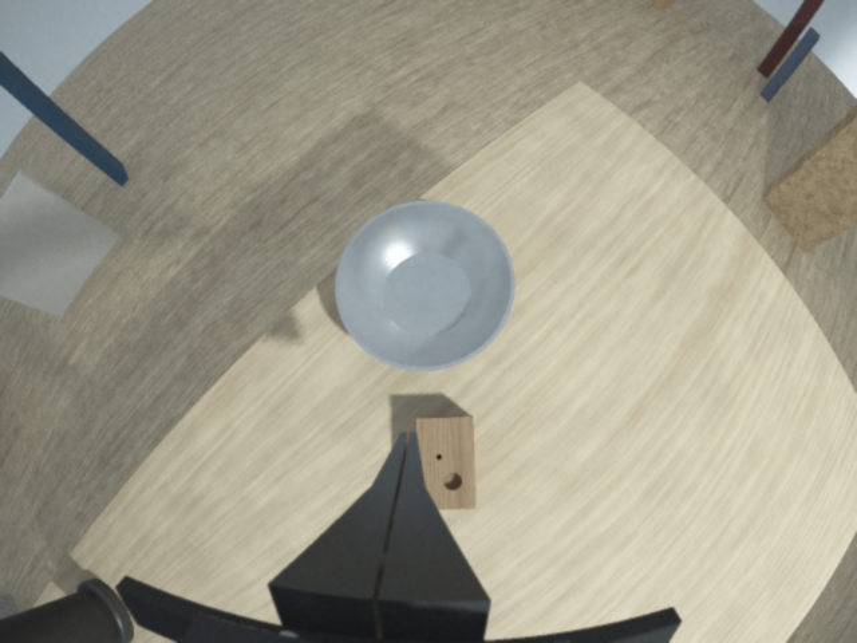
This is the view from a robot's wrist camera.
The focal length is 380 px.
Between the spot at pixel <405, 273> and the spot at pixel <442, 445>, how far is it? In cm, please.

approximately 14 centimeters

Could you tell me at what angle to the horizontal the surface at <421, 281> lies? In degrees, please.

approximately 0°

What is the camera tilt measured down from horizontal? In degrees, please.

approximately 76°

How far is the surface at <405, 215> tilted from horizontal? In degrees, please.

approximately 61°

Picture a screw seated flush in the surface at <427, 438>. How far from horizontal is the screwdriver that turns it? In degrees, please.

approximately 90°

